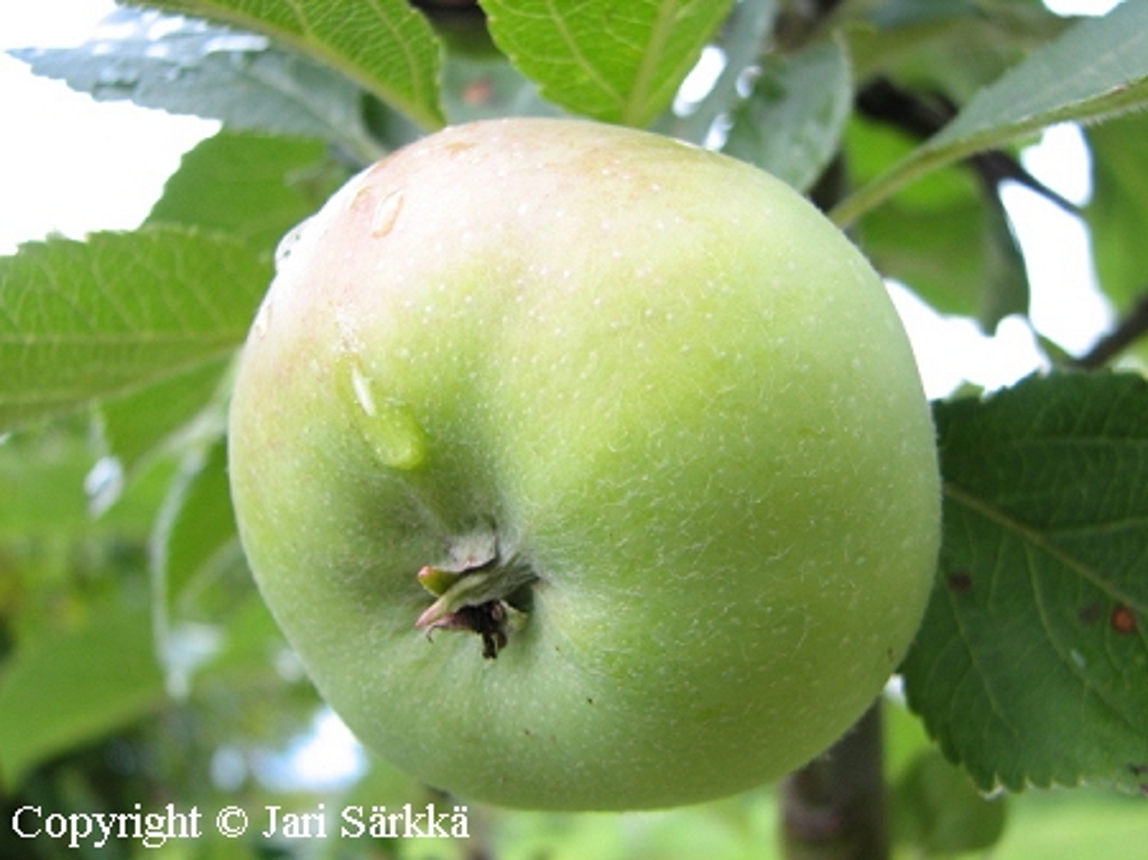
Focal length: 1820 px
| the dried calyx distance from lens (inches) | 7.1 |
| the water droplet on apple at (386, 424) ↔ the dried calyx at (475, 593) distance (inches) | 0.8 |
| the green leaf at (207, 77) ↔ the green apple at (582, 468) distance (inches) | 4.0 |
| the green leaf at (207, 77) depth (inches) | 9.6 |
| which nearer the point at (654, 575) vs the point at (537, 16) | point at (654, 575) |
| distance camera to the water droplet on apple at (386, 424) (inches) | 6.9 |
